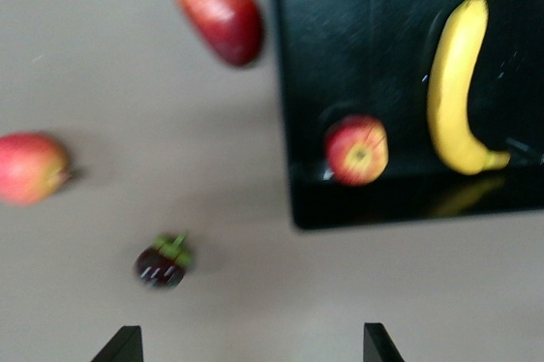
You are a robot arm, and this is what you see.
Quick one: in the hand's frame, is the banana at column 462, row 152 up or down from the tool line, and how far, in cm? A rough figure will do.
up by 8 cm
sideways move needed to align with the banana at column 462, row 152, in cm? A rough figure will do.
right by 21 cm
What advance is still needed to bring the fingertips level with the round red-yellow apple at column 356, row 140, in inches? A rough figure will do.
9 in
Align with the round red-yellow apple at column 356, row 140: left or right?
right
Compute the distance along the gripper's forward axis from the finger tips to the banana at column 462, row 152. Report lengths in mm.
258 mm
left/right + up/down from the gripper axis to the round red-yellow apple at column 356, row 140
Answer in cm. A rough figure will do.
right by 9 cm; up by 9 cm
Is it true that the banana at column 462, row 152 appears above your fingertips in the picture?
yes
